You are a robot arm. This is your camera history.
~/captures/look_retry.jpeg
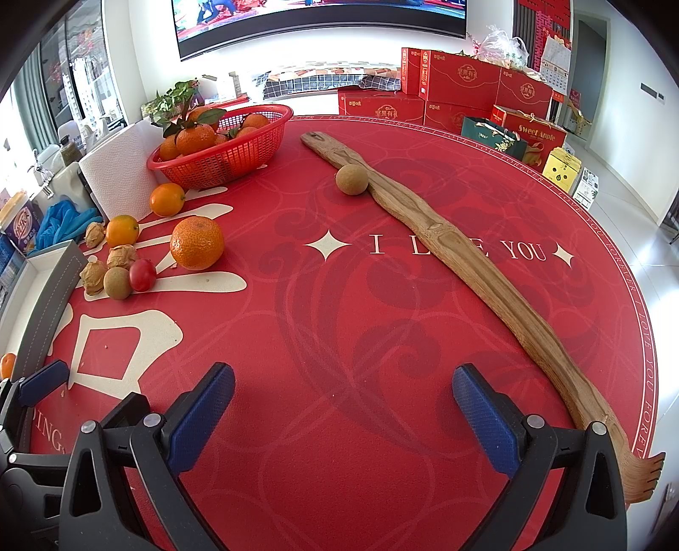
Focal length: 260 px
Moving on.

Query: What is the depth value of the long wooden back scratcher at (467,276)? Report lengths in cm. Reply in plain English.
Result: 14 cm or so.
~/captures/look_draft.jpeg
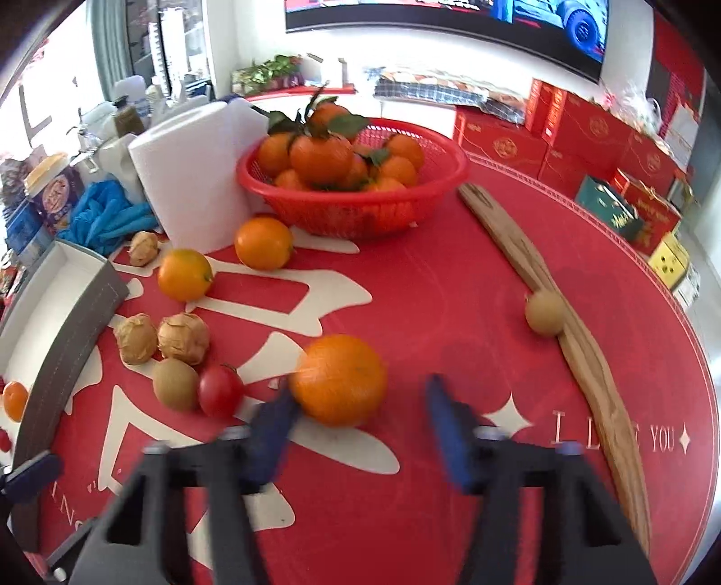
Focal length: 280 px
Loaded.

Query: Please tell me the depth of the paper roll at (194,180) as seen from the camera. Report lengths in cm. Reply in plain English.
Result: Its depth is about 14 cm.
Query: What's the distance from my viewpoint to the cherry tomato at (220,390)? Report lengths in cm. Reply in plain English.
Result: It's about 10 cm away.
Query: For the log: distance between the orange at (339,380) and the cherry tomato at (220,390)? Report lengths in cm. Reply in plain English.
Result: 5 cm or so.
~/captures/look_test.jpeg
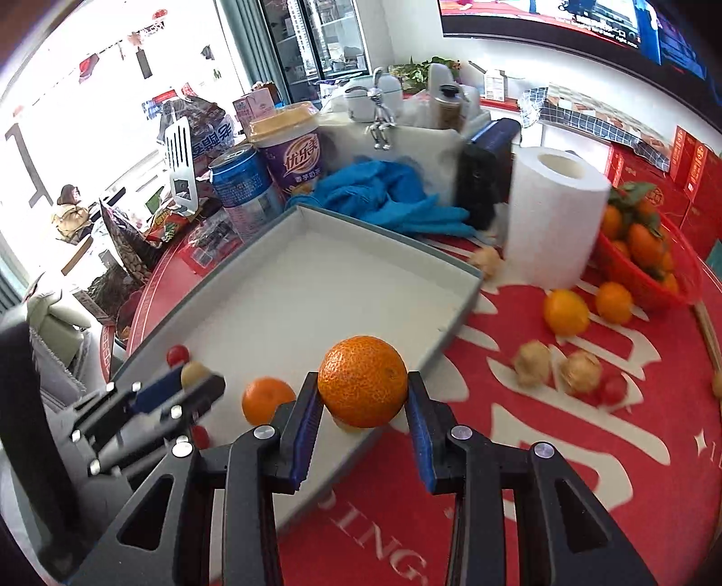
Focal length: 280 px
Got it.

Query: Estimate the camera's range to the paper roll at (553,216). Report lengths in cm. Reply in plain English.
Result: I'd say 15 cm.
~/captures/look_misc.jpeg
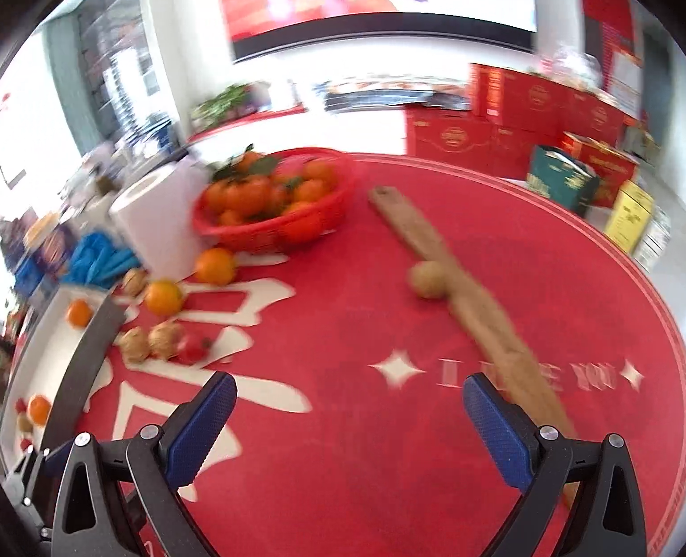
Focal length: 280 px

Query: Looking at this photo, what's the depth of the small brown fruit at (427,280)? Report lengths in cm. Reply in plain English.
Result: Approximately 17 cm.
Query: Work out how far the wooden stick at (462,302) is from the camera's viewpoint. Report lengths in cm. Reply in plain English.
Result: Maybe 17 cm.
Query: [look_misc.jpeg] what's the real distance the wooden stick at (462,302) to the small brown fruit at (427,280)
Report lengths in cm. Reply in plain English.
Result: approx 3 cm
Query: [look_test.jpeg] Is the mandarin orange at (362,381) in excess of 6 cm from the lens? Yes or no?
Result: yes
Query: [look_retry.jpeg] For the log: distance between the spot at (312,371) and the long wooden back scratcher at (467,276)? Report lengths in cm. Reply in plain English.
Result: approx 10 cm
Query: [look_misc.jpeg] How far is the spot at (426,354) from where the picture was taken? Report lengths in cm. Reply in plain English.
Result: I'd say 16 cm.
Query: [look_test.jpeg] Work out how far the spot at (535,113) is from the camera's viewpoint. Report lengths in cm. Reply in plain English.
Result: 90 cm from the camera.
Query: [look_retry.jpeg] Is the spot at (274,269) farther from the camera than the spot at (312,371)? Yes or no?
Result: yes
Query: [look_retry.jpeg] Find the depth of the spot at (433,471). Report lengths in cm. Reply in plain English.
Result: Depth: 9 cm.
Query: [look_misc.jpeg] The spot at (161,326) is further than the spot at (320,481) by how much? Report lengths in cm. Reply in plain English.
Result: 6 cm.
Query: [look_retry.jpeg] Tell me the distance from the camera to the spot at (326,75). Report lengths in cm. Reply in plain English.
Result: Maybe 104 cm.
